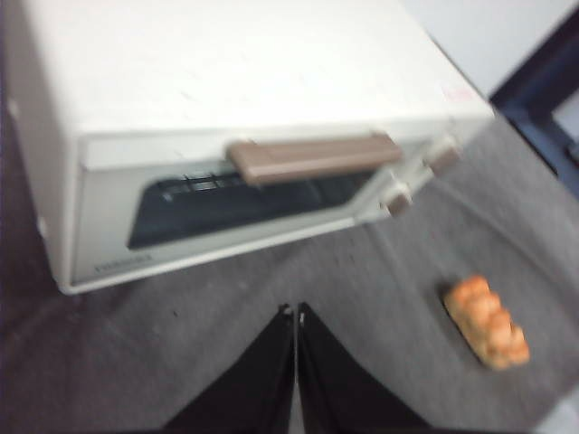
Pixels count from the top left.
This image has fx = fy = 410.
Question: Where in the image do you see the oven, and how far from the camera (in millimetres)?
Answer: (226,108), 228 mm

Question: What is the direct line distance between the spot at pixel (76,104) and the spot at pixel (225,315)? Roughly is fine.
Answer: The distance is about 241 mm.

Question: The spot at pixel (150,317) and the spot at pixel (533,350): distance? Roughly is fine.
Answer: Close to 476 mm.

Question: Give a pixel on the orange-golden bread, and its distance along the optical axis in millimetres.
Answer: (487,321), 464 mm

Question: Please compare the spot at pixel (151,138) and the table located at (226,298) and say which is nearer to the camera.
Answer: The nearer one is the spot at pixel (151,138).

